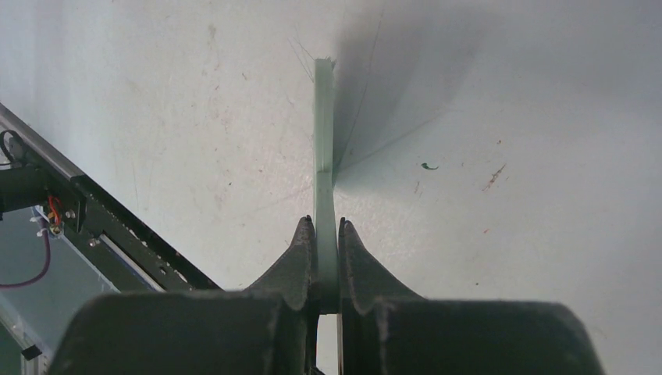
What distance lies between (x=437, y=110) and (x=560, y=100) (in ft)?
0.245

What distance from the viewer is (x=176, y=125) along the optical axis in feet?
1.221

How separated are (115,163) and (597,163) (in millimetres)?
513

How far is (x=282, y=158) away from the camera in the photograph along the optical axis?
31.5cm

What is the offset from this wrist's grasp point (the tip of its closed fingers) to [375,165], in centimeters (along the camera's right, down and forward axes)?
(3.6, -3.5, 12.4)

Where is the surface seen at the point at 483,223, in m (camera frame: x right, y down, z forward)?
(0.109, 0.026, 0.245)

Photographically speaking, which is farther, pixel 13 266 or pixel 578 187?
pixel 13 266

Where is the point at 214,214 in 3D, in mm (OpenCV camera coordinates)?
(-134, 30, 378)

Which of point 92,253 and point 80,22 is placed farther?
point 92,253

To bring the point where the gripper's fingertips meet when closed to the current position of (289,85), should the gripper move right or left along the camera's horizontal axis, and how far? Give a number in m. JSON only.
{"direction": "left", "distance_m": 0.037}

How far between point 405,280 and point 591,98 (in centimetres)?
18.4

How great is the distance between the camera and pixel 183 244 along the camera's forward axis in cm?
41.7

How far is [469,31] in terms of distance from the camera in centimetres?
22.0

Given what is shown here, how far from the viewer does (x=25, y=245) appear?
645 millimetres

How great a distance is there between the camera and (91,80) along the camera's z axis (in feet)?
1.397

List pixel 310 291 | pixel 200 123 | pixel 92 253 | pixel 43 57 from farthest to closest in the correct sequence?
pixel 92 253
pixel 43 57
pixel 200 123
pixel 310 291

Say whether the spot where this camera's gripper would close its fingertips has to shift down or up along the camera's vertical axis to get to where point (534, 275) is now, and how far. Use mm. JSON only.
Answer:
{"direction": "down", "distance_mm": 45}

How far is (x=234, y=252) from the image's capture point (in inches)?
14.84

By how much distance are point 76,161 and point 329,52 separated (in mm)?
439

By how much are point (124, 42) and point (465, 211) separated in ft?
1.327

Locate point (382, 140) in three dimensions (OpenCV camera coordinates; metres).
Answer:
(0.038, -0.037, 0.266)

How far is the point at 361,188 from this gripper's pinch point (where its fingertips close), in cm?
13.8

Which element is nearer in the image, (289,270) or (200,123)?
(289,270)

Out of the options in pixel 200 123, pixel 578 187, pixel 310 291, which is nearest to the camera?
pixel 310 291

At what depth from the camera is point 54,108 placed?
0.484m

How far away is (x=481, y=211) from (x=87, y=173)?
1.716 feet

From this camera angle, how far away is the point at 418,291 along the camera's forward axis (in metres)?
0.282
